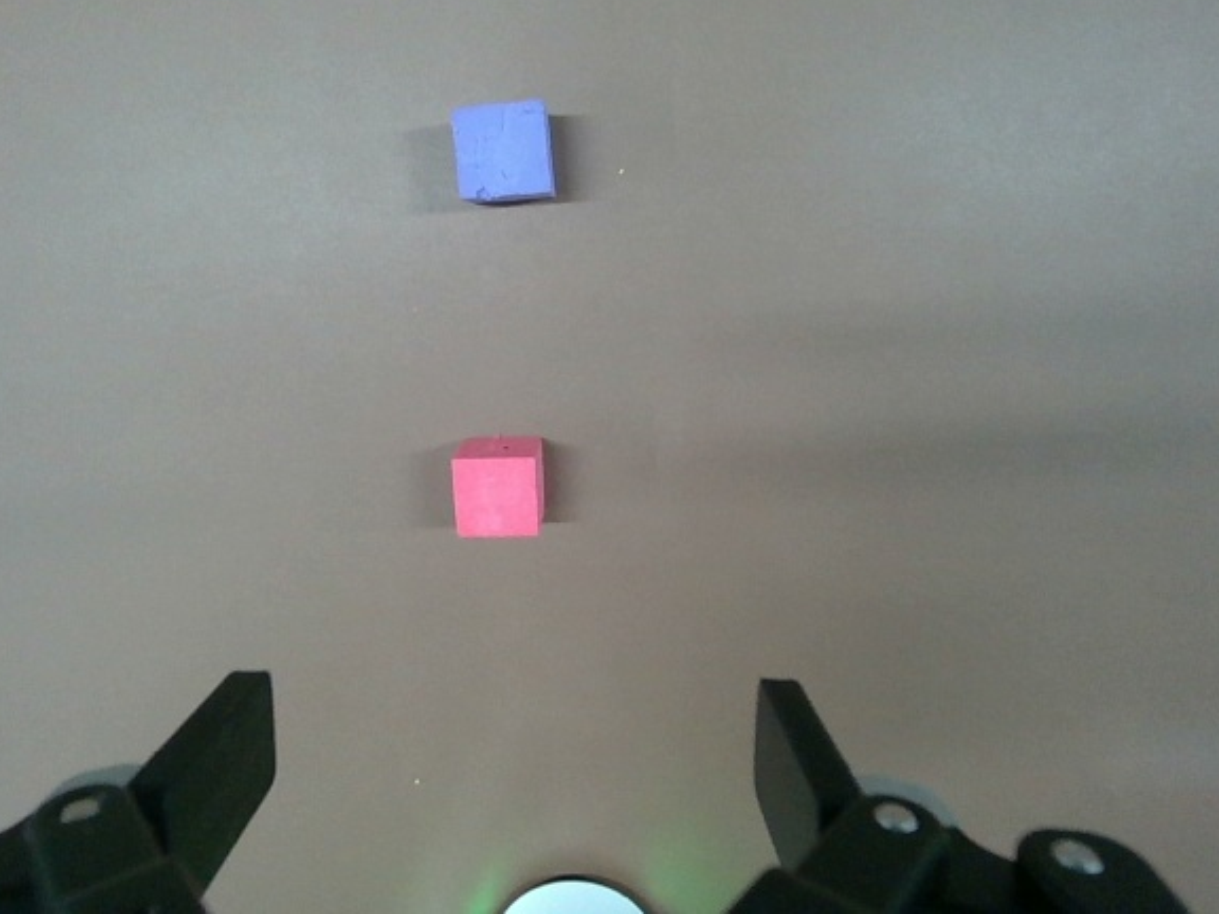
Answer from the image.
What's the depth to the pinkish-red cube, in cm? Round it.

Approximately 58 cm

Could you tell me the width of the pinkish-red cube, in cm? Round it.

Approximately 6 cm

